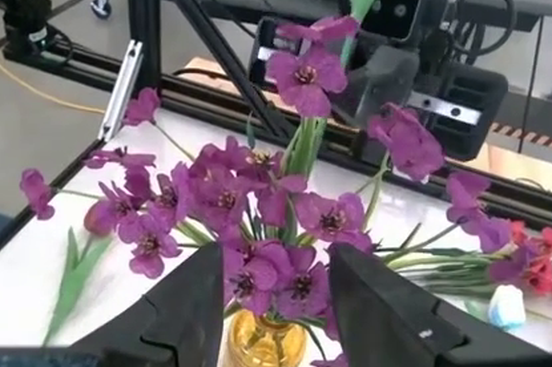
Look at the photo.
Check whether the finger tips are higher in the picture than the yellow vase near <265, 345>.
yes

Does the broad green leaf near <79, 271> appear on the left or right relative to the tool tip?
left

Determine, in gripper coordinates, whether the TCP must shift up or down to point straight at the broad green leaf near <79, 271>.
down

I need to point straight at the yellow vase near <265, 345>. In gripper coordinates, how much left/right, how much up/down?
right by 1.2 cm; down by 17.5 cm

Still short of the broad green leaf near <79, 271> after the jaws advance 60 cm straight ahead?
no

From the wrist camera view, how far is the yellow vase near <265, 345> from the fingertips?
24.8 cm

